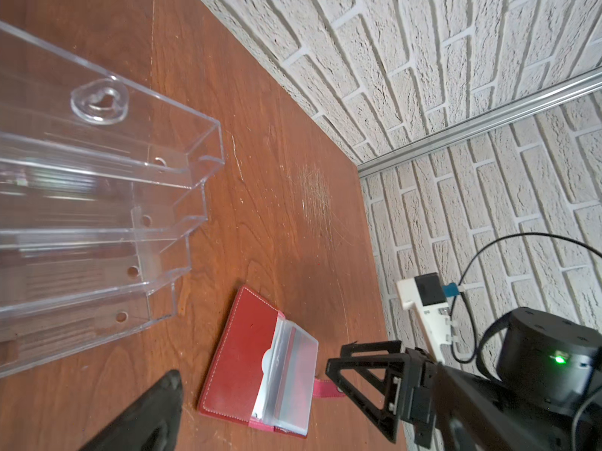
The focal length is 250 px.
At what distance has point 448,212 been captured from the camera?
0.658 m

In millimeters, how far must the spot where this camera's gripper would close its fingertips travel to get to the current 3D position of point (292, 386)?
205

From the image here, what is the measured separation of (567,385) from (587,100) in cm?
67.3

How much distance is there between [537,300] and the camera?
529mm

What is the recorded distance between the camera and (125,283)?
17.6 cm

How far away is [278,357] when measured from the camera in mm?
263

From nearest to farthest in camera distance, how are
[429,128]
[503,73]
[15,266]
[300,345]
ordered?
1. [15,266]
2. [300,345]
3. [503,73]
4. [429,128]

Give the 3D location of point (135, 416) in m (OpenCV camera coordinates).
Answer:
(-0.046, 0.050, 0.070)

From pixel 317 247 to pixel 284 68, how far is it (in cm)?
29.3

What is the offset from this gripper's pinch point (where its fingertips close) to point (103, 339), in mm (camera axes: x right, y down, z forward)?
(-125, 13, 67)

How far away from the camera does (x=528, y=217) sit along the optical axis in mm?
564

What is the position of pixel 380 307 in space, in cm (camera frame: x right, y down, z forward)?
(20.7, 20.0, 64.1)

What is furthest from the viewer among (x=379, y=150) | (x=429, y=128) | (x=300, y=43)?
(x=379, y=150)

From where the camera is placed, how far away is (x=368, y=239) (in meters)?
0.692

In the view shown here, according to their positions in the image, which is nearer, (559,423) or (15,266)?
(15,266)

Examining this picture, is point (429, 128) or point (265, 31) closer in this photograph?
point (265, 31)

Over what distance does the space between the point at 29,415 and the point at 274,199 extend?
0.279 meters

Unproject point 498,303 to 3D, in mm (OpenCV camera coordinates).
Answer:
(461, 172, 565)

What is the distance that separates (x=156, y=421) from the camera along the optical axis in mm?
75

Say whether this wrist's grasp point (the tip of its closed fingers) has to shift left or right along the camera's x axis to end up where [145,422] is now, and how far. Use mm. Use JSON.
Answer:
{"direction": "left", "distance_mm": 46}

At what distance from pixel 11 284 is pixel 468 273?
2.441ft

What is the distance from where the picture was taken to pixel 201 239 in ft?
0.782

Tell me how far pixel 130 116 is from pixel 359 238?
56.0cm

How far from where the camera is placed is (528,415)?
0.660ft

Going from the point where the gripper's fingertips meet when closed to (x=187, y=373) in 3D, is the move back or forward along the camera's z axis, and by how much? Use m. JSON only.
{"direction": "forward", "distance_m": 0.103}

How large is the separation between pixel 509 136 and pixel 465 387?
75.7cm
